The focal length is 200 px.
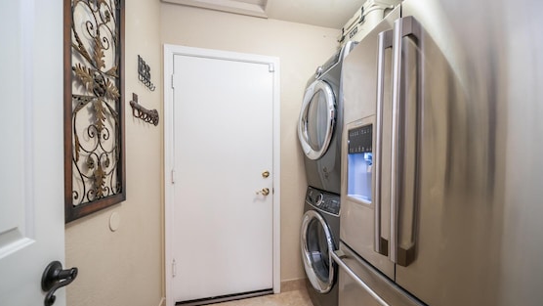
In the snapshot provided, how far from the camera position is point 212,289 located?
1.75m

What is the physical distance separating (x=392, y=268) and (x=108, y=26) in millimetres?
1574

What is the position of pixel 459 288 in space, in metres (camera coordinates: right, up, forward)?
(0.51, -0.37, 0.49)

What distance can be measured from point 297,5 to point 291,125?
1.00 meters

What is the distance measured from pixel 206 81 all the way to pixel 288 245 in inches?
65.3

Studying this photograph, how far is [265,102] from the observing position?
1870 mm

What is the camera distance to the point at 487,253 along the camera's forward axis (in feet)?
1.43

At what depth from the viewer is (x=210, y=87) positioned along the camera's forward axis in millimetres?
1796

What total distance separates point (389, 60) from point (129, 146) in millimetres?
1322

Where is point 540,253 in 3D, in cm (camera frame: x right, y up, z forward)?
(54, -20, 36)

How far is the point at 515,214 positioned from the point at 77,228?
1284mm

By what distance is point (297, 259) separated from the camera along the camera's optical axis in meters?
1.88

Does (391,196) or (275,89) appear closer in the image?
(391,196)

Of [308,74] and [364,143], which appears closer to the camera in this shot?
[364,143]

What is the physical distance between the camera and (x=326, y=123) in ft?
4.46

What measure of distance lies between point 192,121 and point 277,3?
47.8 inches

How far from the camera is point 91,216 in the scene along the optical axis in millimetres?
841

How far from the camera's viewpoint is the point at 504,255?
0.41 metres

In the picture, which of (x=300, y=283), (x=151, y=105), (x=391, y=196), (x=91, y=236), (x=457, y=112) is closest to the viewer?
(x=457, y=112)

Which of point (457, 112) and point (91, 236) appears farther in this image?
point (91, 236)

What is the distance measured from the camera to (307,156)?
169 centimetres

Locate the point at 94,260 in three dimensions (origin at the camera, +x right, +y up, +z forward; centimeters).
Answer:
(-71, -44, 84)

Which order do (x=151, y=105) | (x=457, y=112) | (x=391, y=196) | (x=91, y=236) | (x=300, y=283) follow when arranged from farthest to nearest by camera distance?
(x=300, y=283), (x=151, y=105), (x=91, y=236), (x=391, y=196), (x=457, y=112)
